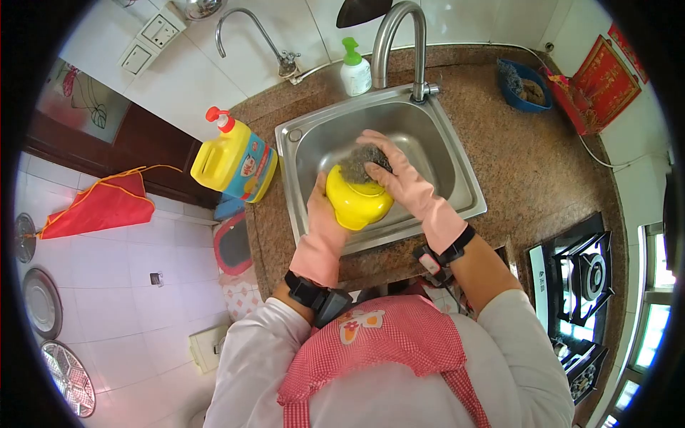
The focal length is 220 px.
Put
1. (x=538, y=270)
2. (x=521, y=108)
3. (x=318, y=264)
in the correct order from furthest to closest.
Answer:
(x=521, y=108)
(x=538, y=270)
(x=318, y=264)

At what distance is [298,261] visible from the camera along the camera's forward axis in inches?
12.47

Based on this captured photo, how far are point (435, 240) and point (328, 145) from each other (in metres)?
0.435

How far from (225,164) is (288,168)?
19.4 cm

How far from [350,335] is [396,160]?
0.256 metres

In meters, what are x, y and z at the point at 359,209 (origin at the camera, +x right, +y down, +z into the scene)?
(0.017, -0.021, 0.332)

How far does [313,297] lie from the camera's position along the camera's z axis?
31.3 centimetres

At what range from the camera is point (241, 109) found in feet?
1.667

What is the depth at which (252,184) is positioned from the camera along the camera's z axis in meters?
0.456

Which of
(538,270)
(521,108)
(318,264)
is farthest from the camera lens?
(521,108)

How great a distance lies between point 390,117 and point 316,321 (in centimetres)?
60.3

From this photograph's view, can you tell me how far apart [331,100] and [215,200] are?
1.217 meters

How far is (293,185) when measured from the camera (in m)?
0.522

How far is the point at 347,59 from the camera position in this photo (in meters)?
0.400

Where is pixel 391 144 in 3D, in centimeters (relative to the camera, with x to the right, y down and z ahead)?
(6.7, -12.2, 32.0)

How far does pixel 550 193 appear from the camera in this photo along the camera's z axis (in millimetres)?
394

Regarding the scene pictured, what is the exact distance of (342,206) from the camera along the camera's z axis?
33.5cm

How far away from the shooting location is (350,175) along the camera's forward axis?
1.046ft

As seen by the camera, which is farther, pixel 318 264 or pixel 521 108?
pixel 521 108

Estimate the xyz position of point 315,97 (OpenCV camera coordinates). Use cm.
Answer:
(-9.2, -35.9, 54.4)

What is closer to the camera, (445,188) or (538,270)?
(538,270)

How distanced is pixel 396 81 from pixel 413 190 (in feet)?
1.305
